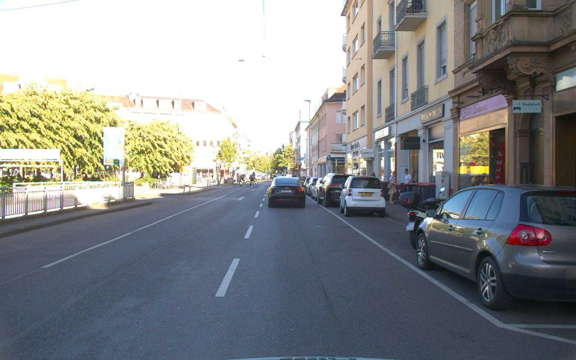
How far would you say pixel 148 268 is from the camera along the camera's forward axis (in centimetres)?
797

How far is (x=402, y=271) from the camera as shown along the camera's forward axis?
792cm

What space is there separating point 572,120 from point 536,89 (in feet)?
4.83

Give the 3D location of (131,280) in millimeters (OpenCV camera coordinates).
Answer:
(-2330, 1420, 7005)

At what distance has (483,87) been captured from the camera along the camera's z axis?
15672 mm

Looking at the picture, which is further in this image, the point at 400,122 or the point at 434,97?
the point at 400,122

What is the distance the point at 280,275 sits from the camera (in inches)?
293

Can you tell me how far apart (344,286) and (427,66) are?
708 inches

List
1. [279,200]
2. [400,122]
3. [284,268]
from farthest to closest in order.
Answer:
[400,122] > [279,200] > [284,268]

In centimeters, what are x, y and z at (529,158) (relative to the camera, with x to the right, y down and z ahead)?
(684, -50, 1398)

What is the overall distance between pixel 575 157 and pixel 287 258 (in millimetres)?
8018

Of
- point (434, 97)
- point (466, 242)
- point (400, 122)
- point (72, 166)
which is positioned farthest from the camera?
point (72, 166)

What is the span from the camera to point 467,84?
17.2 metres

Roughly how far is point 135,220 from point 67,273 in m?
9.59

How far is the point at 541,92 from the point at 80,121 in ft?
105

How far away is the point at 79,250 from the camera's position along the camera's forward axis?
10083 mm

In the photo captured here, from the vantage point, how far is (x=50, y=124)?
111ft

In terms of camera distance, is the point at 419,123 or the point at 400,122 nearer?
the point at 419,123

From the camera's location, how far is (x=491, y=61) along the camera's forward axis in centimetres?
1327

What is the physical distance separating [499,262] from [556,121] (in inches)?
310

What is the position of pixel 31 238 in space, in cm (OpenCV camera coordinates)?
(-679, 150, 1256)

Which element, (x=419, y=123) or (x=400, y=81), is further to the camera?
(x=400, y=81)

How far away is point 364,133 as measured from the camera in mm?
38638
